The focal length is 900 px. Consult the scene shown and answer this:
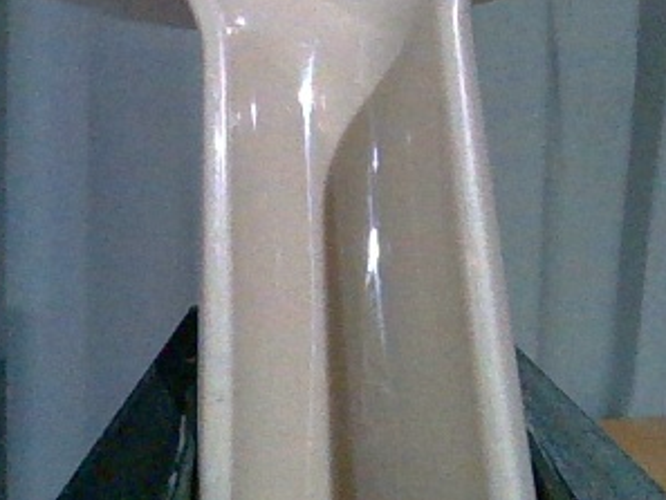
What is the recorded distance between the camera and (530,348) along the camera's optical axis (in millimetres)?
837

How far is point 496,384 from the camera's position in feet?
0.251

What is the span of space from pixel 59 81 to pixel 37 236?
0.376ft

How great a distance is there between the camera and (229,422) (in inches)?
3.08

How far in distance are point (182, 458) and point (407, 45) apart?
48mm

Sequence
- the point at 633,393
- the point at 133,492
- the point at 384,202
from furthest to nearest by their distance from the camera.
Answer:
the point at 633,393
the point at 384,202
the point at 133,492

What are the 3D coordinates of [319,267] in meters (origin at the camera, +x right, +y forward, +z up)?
(-0.002, 0.094, -0.002)

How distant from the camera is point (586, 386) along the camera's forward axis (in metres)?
0.854

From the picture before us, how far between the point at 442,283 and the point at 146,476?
0.101 feet

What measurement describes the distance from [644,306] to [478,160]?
0.799 m

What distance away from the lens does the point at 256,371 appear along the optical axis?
0.084 meters

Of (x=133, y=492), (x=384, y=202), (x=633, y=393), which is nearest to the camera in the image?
(x=133, y=492)

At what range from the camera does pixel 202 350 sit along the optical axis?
7.9cm

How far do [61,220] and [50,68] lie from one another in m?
0.113

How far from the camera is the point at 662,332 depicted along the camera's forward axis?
0.845m

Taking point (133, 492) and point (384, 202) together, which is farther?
point (384, 202)

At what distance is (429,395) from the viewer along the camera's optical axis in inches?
3.28

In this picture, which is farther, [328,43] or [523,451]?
[328,43]

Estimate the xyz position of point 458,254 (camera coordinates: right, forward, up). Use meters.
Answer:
(0.011, 0.081, 0.000)

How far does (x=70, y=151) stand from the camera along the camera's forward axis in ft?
2.129

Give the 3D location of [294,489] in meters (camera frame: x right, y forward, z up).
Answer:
(-0.004, 0.085, -0.022)
